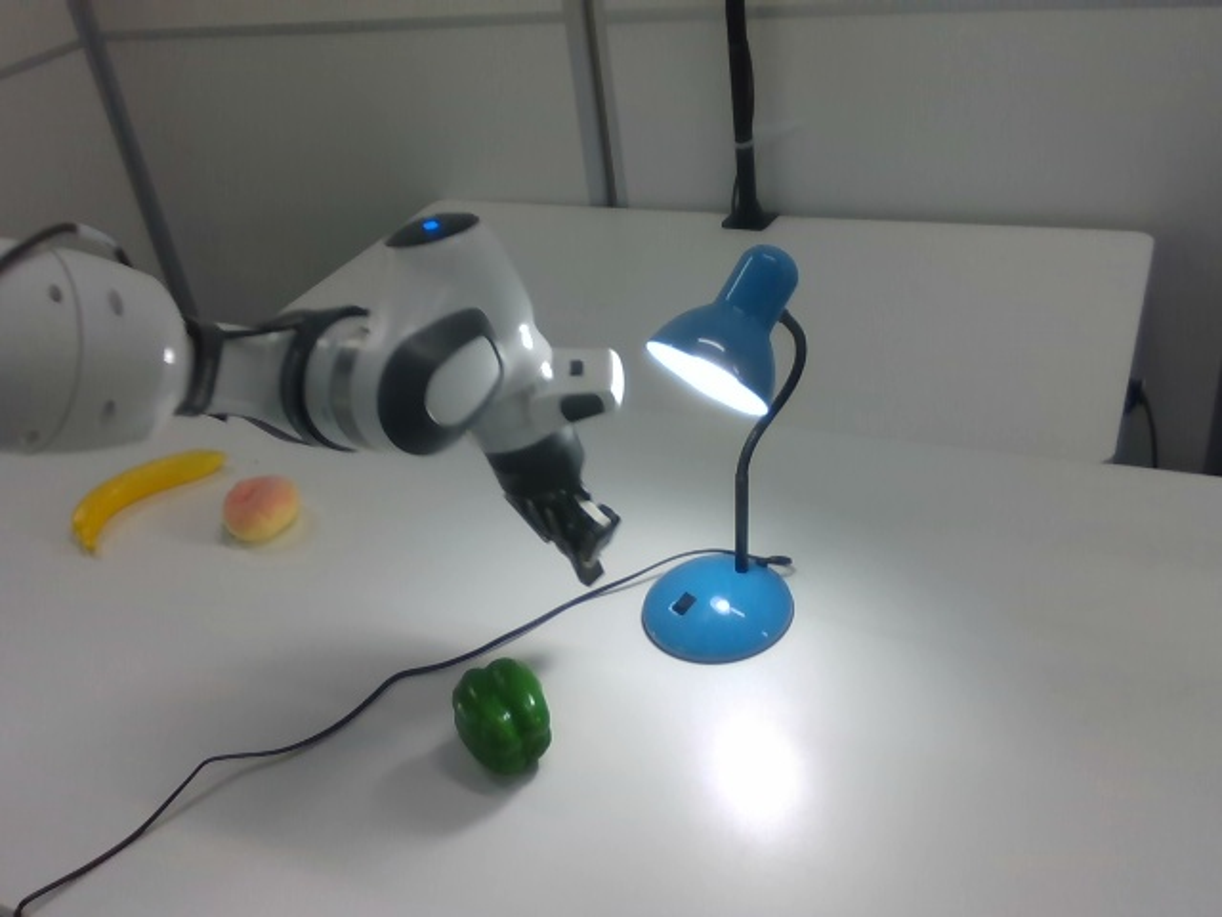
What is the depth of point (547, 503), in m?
0.95
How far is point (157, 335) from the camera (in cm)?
59.3
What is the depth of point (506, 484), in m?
0.92
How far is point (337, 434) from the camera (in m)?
0.79
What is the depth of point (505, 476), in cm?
91.0
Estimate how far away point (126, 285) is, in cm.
58.8
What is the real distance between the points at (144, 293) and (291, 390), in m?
0.21
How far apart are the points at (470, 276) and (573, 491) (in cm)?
20.9
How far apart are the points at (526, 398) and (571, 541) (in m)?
0.16
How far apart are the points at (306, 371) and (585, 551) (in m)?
0.29
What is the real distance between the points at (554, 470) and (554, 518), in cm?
5.4
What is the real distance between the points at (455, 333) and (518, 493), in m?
0.18
